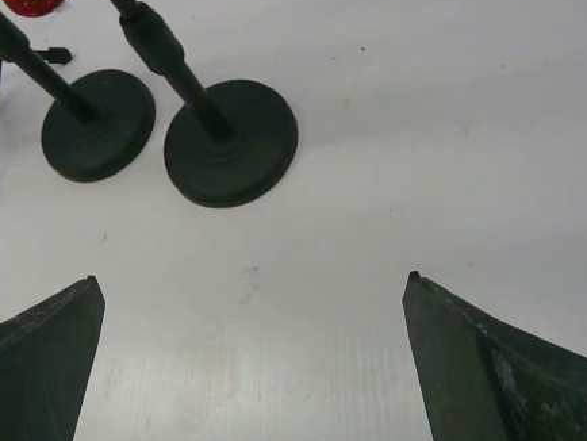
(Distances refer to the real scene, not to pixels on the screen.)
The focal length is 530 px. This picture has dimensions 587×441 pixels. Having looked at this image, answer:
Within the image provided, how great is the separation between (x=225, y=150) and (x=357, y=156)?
0.100m

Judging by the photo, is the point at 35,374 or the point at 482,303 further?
the point at 482,303

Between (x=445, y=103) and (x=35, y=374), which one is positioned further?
(x=445, y=103)

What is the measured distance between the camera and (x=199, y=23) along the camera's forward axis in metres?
0.488

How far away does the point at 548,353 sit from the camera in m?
0.091

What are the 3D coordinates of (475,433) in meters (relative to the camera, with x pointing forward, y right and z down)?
(0.100, 0.034, 0.040)

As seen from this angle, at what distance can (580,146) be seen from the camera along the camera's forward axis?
0.351 metres

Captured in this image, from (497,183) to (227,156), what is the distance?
0.630ft

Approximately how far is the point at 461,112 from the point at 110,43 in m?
0.339

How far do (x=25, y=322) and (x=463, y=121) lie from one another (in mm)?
337

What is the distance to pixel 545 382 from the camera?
0.251 feet

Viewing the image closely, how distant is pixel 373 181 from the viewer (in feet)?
1.248

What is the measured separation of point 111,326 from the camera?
39.2 cm

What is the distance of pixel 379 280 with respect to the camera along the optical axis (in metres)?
0.353

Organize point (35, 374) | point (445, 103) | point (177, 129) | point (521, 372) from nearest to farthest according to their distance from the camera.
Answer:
1. point (521, 372)
2. point (35, 374)
3. point (445, 103)
4. point (177, 129)

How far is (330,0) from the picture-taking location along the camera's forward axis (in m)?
0.456

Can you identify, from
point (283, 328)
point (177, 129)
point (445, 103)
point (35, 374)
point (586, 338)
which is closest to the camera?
point (35, 374)

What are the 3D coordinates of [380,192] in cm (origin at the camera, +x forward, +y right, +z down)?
(37.6, 6.1, -1.9)

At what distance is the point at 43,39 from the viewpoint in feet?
1.772

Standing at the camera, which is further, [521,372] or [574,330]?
[574,330]

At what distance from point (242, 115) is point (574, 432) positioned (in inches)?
14.51

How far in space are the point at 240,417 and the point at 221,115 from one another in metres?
0.210

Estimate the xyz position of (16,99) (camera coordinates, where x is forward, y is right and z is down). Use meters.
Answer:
(0.517, -0.276, -0.121)
